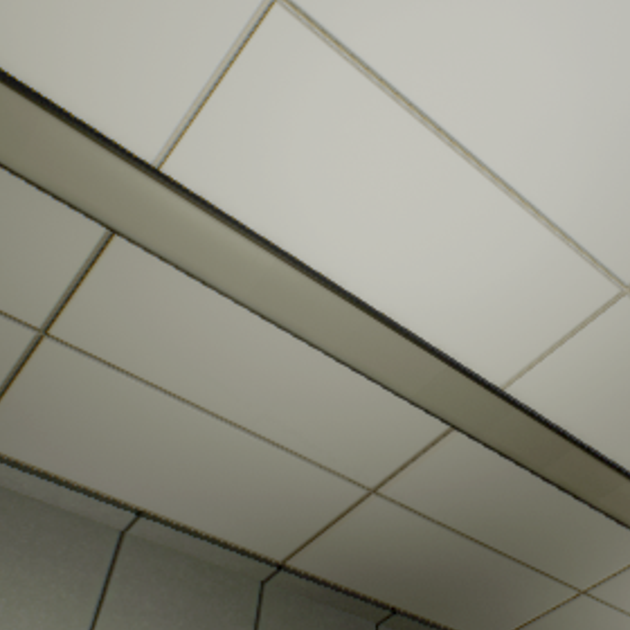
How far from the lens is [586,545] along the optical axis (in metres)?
2.31

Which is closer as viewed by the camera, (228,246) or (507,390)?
(228,246)

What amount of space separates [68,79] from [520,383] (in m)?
1.23

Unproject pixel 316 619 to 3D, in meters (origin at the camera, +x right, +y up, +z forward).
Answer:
(0.02, -1.09, 2.52)

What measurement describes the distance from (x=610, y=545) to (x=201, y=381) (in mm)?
1487

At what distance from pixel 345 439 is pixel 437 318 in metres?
0.51

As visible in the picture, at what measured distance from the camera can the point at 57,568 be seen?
2.17 m

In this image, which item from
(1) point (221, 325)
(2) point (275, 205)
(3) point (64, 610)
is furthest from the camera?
(3) point (64, 610)

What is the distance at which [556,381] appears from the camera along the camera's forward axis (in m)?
1.85

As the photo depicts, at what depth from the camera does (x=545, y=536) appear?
7.52ft

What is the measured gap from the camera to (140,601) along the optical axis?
2.23m

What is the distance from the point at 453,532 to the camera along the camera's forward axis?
7.56 ft

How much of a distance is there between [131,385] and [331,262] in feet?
2.17

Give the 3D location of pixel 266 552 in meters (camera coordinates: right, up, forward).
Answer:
(-0.15, -0.80, 2.43)

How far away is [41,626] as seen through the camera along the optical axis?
2.04m

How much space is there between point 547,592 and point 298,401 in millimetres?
1322

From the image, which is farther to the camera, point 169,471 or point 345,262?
point 169,471

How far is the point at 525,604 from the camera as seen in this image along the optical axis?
2.57 m

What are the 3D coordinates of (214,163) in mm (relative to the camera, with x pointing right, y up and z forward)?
(-186, 301, 1562)

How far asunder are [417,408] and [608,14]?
1.08 metres

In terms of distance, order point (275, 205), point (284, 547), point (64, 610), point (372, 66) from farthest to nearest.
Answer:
point (284, 547) → point (64, 610) → point (275, 205) → point (372, 66)

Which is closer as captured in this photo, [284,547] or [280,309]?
[280,309]

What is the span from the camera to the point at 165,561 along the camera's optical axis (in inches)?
93.1
